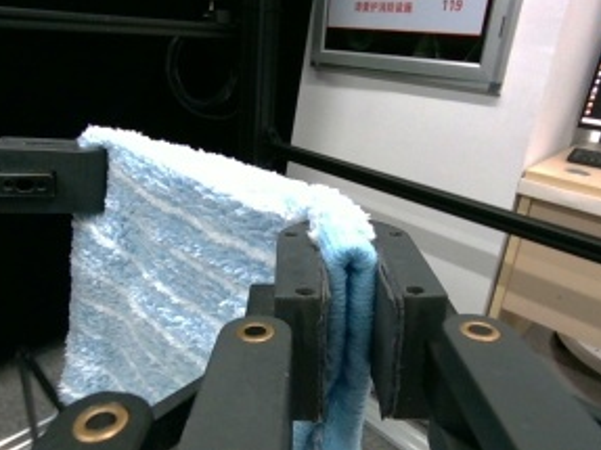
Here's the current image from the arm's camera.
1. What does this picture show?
A black gripper holds one part of a fluffy light blue and white towel, with another black device at the left by its other corner, in a room with a white wall and a desk.
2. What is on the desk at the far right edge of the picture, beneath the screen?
A black keyboard
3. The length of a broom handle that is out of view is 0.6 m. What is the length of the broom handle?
0.6 m
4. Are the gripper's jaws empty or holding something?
Holding something
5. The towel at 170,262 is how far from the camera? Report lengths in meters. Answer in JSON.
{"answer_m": 0.164}
